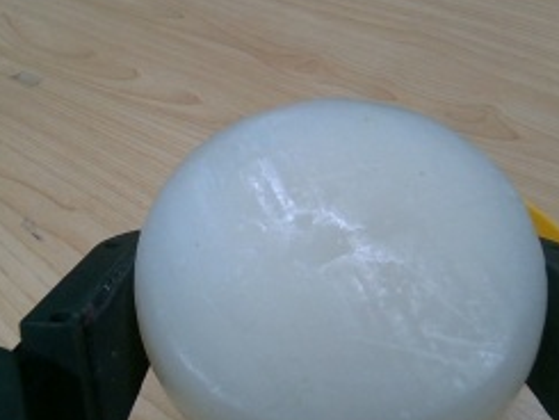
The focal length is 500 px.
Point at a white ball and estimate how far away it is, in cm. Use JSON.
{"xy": [341, 288], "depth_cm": 7.2}
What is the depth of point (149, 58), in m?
0.315
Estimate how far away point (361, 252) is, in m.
0.073
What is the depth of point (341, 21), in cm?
32.3
